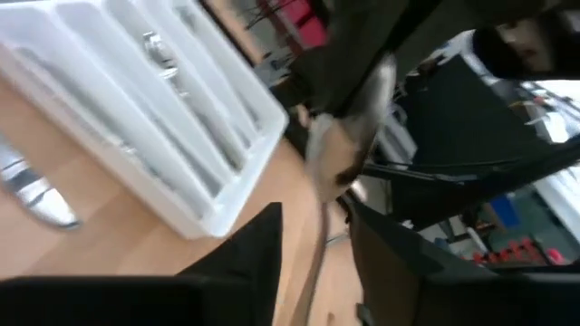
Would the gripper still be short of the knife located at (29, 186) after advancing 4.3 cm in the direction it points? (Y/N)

Y.

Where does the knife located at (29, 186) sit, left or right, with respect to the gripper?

Left.

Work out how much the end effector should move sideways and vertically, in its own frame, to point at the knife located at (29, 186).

Left by 21.3 cm, down by 3.6 cm.

